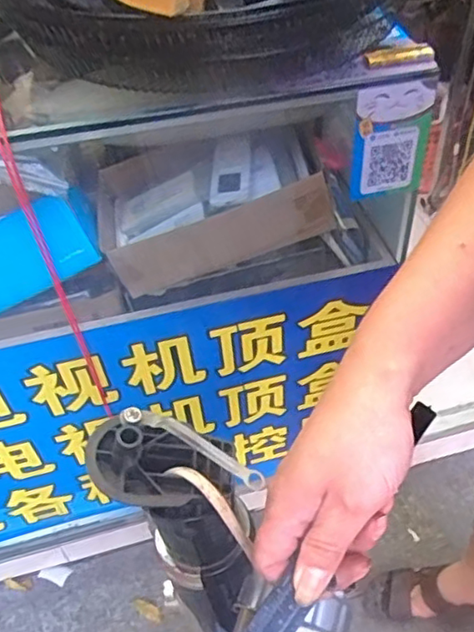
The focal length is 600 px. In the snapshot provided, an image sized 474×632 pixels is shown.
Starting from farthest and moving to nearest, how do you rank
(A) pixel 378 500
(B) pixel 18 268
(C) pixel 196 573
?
(B) pixel 18 268 → (C) pixel 196 573 → (A) pixel 378 500

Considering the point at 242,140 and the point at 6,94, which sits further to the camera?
the point at 6,94

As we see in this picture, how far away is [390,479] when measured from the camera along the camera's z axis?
31.7cm

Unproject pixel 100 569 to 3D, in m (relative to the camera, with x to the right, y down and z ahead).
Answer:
(-0.310, 0.583, 1.340)

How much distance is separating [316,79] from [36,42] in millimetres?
311

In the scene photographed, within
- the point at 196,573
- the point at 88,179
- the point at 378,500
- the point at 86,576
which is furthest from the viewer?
the point at 86,576

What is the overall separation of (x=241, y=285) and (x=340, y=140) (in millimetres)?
410

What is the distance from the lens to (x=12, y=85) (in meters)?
1.008

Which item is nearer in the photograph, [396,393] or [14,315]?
[396,393]

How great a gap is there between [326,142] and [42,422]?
72.1 centimetres

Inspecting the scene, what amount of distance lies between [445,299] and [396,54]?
507 millimetres

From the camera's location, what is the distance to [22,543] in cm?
125.5

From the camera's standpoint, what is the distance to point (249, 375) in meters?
1.038

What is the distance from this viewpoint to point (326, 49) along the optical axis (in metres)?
0.673

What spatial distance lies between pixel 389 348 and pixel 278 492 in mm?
103

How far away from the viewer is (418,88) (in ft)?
2.450

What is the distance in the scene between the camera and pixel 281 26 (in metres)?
0.620

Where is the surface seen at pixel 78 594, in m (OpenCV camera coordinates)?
(-0.352, 0.623, 1.307)

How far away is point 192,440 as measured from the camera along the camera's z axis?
13.75 inches

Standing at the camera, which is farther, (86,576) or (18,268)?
(86,576)

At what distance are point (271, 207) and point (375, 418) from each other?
1.772 feet

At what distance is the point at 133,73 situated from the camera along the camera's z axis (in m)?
0.674

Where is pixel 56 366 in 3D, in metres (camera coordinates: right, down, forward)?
(-0.267, 0.079, 0.920)
